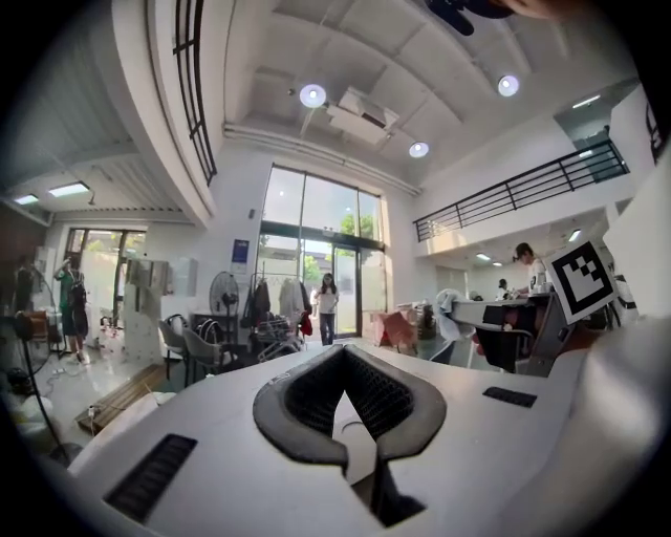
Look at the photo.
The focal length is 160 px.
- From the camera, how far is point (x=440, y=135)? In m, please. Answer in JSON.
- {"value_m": 3.646}
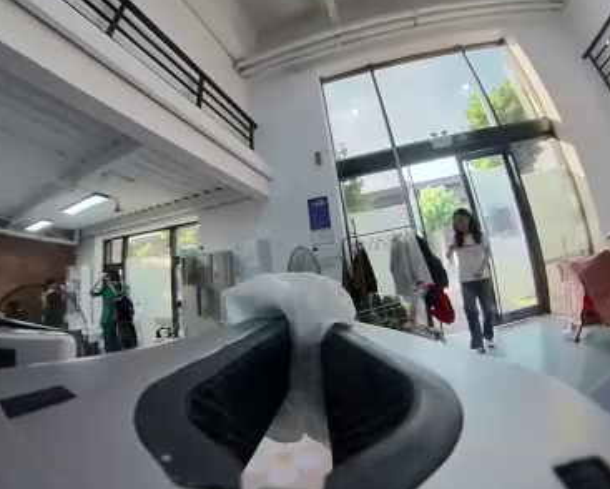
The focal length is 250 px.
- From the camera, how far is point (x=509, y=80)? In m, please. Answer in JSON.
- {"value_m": 2.817}
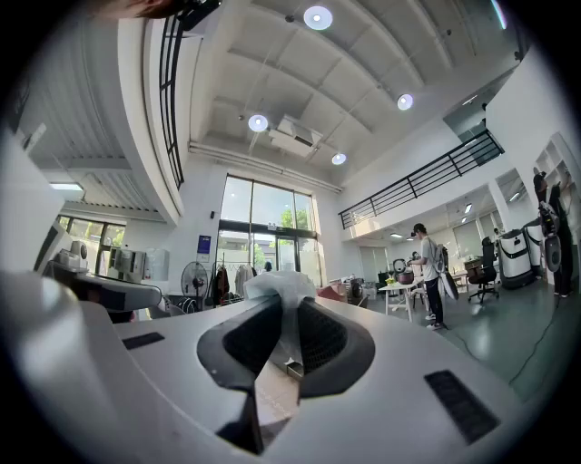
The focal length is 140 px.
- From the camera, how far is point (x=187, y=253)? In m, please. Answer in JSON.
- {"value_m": 2.802}
